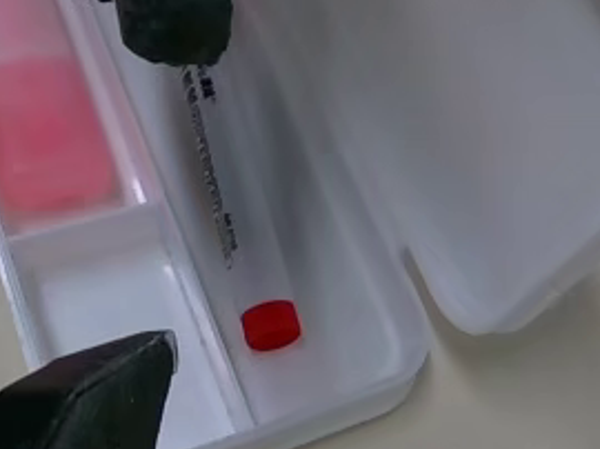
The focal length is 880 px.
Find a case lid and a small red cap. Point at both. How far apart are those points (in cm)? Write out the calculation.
Case lid: at (510, 76), depth ≈ 18.1 cm
Small red cap: at (267, 325), depth ≈ 20.5 cm
Offset across the image ≈ 7.5 cm
Depth offset = 20.5 − 18.1 = 2.4 cm
Straight-line distance = √(offset across the image² + depth offset²) = √(7.5² + 2.4²) = 7.9 cm
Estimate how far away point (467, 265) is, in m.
0.208
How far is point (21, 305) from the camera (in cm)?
19.7
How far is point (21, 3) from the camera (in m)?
0.230
